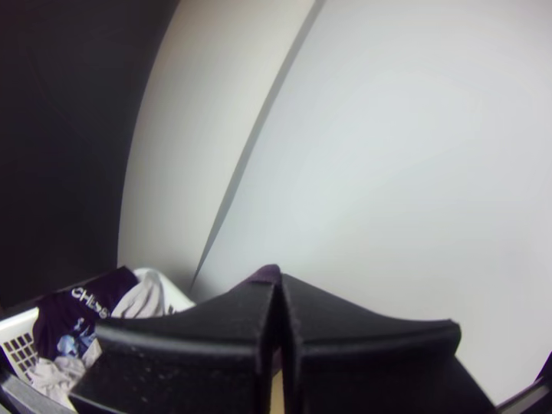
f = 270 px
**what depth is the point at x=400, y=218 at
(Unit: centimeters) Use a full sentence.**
Relative to the camera, the point at x=400, y=218 sits at a depth of 47.3 cm.

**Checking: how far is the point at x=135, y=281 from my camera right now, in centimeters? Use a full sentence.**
The z-distance from the camera to the point at x=135, y=281 is 52.5 cm.

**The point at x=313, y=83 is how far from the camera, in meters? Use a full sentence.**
From where the picture was taken, the point at x=313, y=83 is about 0.530 m away.

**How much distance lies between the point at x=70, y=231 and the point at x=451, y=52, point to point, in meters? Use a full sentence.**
The direct distance between the point at x=70, y=231 and the point at x=451, y=52 works out to 1.358 m.

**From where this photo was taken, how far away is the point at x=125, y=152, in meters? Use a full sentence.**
The z-distance from the camera to the point at x=125, y=152 is 0.945 m.

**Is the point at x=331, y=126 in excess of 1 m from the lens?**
nope

